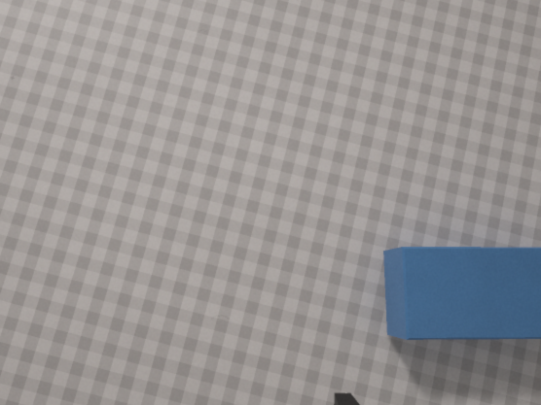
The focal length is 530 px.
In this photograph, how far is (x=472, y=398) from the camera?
22.4cm

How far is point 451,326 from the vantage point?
20.4 cm

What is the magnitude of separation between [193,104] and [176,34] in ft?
0.109

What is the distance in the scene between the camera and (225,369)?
21.4 cm

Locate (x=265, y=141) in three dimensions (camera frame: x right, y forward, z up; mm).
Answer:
(-3, 231, 27)

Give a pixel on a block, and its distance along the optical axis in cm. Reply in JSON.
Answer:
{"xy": [485, 292], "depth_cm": 20.7}

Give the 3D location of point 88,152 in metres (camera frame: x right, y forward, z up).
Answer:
(-0.077, 0.221, 0.021)

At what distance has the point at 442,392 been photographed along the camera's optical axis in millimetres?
223

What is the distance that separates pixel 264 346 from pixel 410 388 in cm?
6.2

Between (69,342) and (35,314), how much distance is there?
1.8cm

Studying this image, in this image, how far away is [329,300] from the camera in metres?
0.223

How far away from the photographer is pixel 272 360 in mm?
217

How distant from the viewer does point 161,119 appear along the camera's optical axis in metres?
0.227

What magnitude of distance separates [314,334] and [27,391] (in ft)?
0.384

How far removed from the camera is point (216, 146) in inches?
8.98
